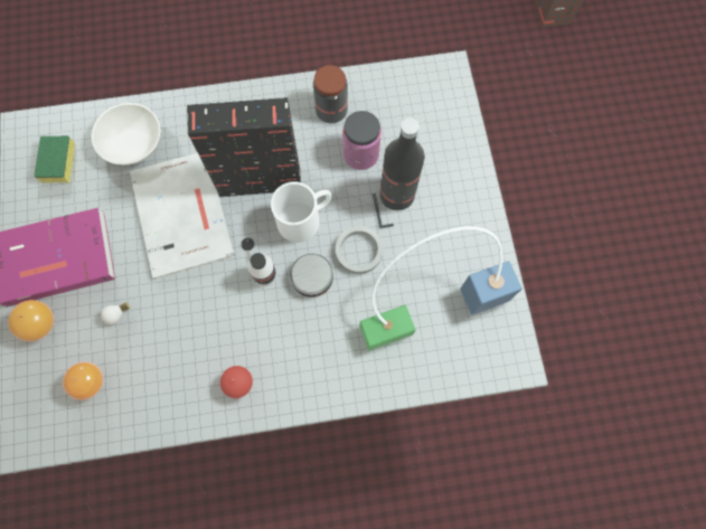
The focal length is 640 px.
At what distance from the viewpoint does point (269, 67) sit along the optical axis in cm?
238.0

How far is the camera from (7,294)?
1.25 meters

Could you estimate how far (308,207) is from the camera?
1.34m

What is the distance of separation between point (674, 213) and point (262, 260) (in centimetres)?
166.0

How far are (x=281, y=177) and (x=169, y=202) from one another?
249mm

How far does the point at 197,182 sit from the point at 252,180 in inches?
5.50

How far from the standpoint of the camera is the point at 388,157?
115.7cm

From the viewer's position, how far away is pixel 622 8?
246.1 centimetres

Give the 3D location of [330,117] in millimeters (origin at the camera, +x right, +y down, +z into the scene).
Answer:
(-48, -317, 1368)

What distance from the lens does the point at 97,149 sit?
133.5cm

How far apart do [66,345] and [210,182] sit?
0.43 m

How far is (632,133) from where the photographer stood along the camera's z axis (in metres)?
2.31

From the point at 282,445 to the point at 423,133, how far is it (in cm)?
111.4

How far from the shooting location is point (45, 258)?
1.27 meters

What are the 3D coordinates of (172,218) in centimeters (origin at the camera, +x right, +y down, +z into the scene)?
(-37.3, -9.5, 131.9)

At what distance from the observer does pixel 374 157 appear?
4.342ft

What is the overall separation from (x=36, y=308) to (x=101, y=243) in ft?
0.56

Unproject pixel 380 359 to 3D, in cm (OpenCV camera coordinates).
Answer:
(5.5, 18.6, 125.5)
